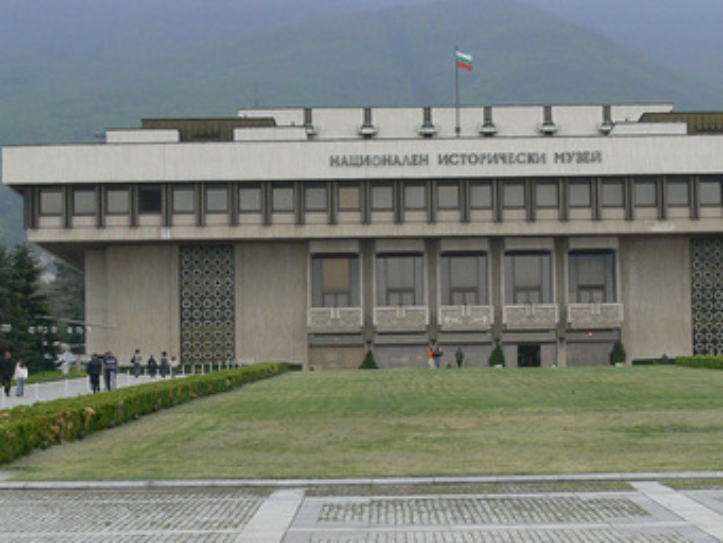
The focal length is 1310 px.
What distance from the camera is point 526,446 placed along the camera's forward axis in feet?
77.9

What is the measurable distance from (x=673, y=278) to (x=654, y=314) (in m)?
2.40

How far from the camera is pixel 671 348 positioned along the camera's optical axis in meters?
73.7

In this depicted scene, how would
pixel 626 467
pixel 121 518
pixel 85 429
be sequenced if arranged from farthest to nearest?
pixel 85 429, pixel 626 467, pixel 121 518

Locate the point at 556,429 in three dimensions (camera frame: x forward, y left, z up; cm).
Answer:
(2698, -404, -328)

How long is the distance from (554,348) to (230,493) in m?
57.1

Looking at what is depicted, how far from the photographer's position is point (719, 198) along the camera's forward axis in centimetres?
7213

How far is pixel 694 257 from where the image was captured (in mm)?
74019

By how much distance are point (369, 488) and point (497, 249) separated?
56952 mm

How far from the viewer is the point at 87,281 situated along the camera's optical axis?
7845cm

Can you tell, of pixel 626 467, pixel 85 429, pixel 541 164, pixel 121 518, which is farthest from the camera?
pixel 541 164

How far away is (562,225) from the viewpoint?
7263 centimetres

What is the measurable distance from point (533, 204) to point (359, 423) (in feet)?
148

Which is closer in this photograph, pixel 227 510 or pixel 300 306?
pixel 227 510

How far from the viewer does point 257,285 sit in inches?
2994

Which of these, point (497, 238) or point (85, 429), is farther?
point (497, 238)

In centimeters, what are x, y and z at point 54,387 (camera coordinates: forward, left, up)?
(5722, 1301, -491)

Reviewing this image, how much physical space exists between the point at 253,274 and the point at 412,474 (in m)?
56.7

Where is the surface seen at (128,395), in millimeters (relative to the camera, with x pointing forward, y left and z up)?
(32237, 5585, -2983)

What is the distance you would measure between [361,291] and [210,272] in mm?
8732

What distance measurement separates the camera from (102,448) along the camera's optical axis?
24.9 metres

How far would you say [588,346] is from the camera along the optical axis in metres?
74.3

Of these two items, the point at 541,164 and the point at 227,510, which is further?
the point at 541,164
